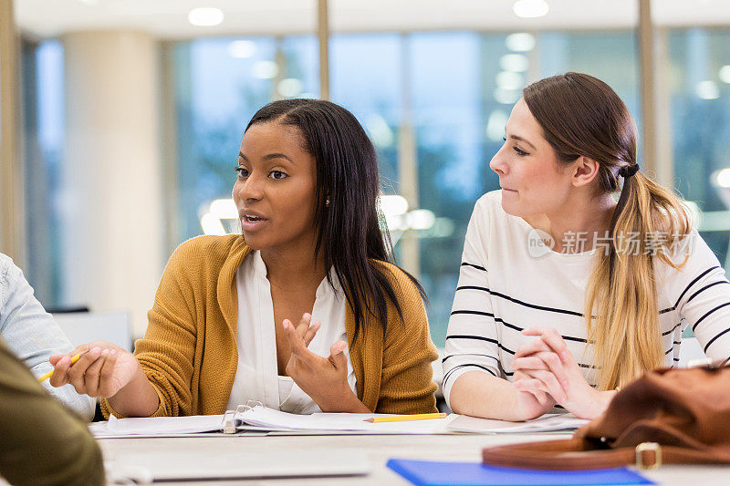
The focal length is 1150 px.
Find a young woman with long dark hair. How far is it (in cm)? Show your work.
Location: (281, 294)
Edge pixels: (161, 414), (377, 165)
Size in the image = √((377 - 161)² + (414 - 165)²) = 330 px
Actual size ≈ 52.8 cm
Depth = focal length × actual size / size in the image = 1150 × 52.8 / 330 = 184.0 cm
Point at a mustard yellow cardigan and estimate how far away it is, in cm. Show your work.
Location: (211, 342)
Edge pixels: (148, 325), (435, 358)
Size in the image = √((435 - 148)² + (358 - 325)²) = 289 px
Actual size ≈ 46.0 cm
Depth = focal length × actual size / size in the image = 1150 × 46.0 / 289 = 183.0 cm
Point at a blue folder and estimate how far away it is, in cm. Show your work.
Location: (505, 475)
Edge pixels: (387, 464), (653, 482)
Size in the image = √((653 - 387)² + (482 - 464)²) = 267 px
Actual size ≈ 28.8 cm
Depth = focal length × actual size / size in the image = 1150 × 28.8 / 267 = 124.0 cm
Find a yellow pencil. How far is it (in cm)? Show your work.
Location: (406, 418)
Edge pixels: (365, 420), (445, 415)
Size in the image = √((445 - 365)² + (420 - 415)²) = 80 px
Actual size ≈ 11.2 cm
Depth = focal length × actual size / size in the image = 1150 × 11.2 / 80 = 161.0 cm
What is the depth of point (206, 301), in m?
1.838
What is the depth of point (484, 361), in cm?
180.2
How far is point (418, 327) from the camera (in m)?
1.857
